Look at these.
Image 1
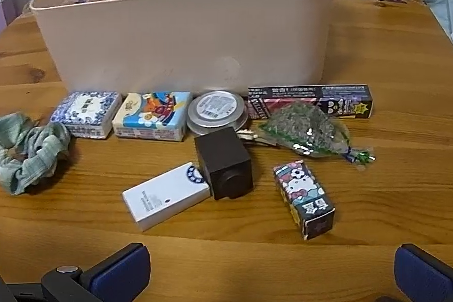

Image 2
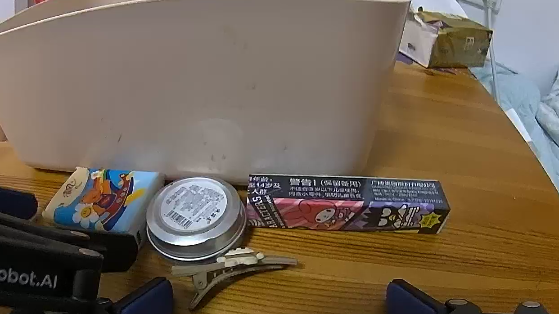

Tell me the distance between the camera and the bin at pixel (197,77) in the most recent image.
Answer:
5.5 inches.
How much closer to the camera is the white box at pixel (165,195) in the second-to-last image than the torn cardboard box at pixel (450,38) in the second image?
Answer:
3.4 inches.
